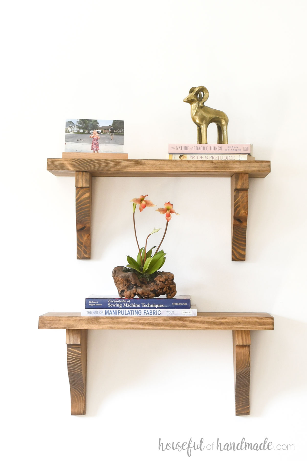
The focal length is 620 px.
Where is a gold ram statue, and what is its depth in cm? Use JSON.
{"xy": [206, 115], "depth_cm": 157.0}
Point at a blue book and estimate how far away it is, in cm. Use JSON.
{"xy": [136, 303], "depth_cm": 150.6}
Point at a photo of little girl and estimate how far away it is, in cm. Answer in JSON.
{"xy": [94, 136], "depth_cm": 157.1}
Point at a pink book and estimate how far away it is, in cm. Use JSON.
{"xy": [210, 148], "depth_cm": 154.9}
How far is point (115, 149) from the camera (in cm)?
157.8
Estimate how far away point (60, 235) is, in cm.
166.1
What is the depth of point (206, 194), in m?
1.67
